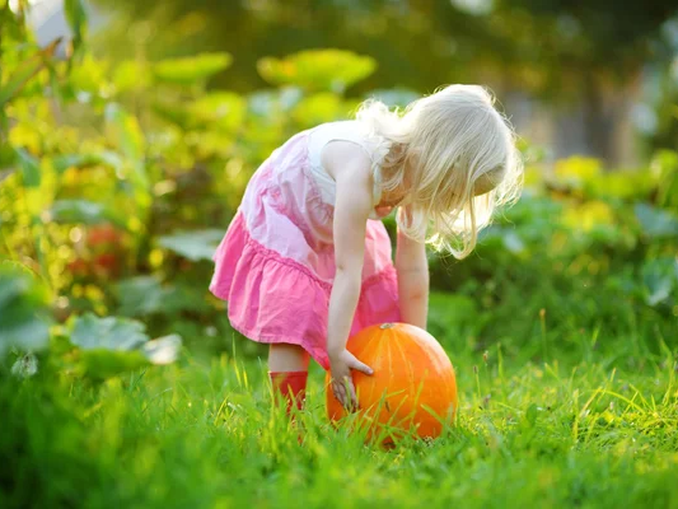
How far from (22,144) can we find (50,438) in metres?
2.42

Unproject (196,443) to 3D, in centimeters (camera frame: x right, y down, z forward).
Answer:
(-31, 41, 169)

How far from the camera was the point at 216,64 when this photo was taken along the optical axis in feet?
14.2

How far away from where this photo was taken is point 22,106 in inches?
123

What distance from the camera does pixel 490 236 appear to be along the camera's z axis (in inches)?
146

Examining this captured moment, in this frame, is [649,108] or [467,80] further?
[467,80]

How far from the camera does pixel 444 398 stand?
207 centimetres

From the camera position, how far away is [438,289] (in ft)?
12.6

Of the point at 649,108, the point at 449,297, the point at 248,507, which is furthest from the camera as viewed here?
the point at 649,108

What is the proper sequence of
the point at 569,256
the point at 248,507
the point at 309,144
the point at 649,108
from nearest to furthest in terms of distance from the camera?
1. the point at 248,507
2. the point at 309,144
3. the point at 569,256
4. the point at 649,108

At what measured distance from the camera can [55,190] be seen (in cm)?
365

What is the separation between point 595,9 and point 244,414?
489 inches

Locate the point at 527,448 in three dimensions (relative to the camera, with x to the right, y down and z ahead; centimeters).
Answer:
(46, 47, 191)

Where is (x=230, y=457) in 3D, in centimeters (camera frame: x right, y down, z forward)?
(-24, 45, 176)

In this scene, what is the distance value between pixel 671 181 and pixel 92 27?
9.59 metres

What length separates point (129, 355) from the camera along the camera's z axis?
1.64 metres

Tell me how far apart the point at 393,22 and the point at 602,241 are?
8680mm

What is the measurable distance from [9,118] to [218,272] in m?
1.10

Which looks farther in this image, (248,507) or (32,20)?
(32,20)

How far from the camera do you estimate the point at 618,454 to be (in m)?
1.85

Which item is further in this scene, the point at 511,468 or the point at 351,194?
the point at 351,194

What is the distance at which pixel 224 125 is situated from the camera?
13.8ft

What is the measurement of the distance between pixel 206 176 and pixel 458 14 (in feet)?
31.3
